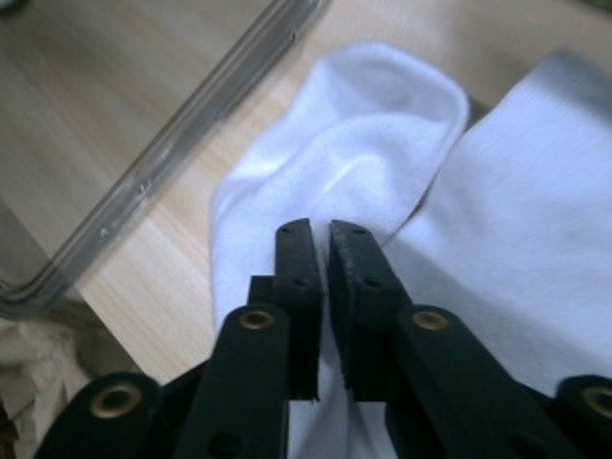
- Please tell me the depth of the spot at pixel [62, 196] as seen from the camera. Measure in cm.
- Estimated at 17.2 cm.
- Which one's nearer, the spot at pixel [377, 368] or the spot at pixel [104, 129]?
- the spot at pixel [377, 368]
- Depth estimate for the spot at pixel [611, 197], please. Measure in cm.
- Estimated at 9.4 cm.
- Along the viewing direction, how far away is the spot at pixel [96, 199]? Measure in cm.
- The depth is 16.6 cm.
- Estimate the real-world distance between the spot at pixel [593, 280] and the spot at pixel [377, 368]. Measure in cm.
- Around 5.4 cm.
